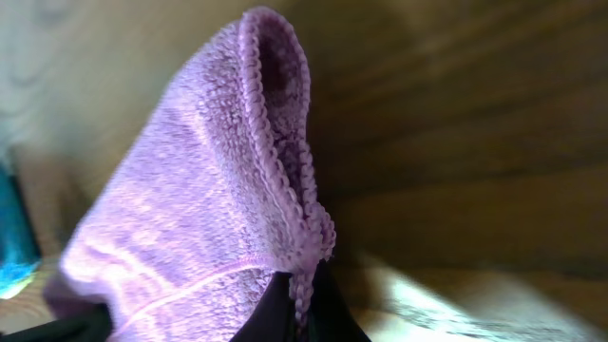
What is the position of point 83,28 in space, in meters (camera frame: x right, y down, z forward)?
(-0.148, -0.096, 0.207)

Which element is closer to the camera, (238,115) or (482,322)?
(482,322)

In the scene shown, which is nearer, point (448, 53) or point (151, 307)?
point (448, 53)

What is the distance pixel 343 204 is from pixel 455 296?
0.143 feet

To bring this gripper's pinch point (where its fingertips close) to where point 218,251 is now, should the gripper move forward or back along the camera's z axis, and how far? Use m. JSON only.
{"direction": "forward", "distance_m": 0.048}

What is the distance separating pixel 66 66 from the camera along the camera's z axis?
0.23 m

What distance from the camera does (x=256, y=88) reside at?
0.325ft

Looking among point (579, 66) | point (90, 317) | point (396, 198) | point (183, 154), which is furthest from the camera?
point (90, 317)

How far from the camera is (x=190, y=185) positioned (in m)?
0.15

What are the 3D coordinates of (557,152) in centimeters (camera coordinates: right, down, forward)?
(6.0, -0.4, 7.2)

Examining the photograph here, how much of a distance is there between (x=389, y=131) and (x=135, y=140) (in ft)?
0.52

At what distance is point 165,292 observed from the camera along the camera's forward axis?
175mm

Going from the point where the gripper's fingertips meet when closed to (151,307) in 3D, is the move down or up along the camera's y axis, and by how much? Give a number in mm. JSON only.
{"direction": "down", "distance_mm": 49}

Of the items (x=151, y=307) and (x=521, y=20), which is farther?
(x=151, y=307)

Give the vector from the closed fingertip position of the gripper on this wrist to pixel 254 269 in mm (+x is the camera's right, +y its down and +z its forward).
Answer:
(-20, 8, 36)

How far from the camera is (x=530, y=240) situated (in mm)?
77

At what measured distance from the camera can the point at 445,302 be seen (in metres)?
0.09

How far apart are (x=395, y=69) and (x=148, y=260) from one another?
16.8 cm

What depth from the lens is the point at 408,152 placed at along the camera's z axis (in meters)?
0.09

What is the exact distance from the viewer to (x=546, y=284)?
0.08 metres

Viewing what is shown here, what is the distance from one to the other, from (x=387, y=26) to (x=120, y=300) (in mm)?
232

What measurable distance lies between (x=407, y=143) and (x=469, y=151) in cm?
1.7

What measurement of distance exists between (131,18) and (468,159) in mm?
184

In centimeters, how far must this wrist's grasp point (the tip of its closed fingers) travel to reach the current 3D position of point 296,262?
1.4

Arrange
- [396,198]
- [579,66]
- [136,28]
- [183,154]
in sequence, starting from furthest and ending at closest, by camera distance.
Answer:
[136,28], [183,154], [396,198], [579,66]

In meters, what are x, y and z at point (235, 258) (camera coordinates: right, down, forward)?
(-0.029, 0.040, 0.137)

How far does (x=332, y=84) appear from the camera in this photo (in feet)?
0.34
